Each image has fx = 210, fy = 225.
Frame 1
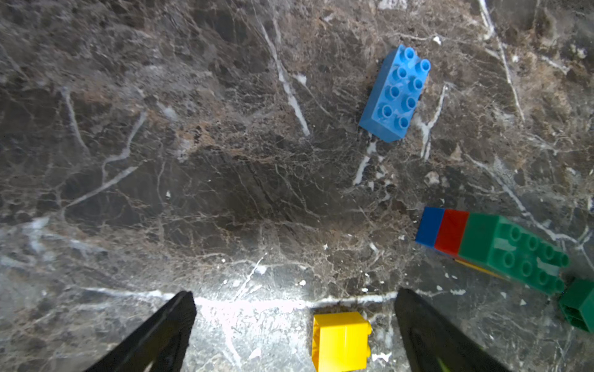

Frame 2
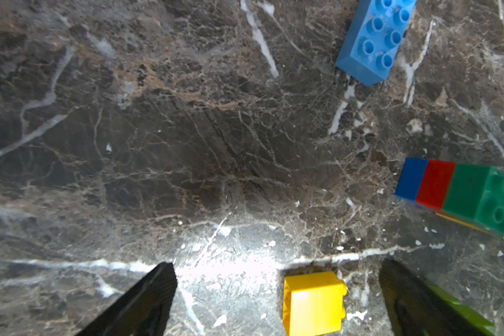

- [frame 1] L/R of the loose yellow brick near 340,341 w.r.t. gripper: right
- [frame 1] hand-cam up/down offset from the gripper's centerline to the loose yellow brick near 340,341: down: 78 mm
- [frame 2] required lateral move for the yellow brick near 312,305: right
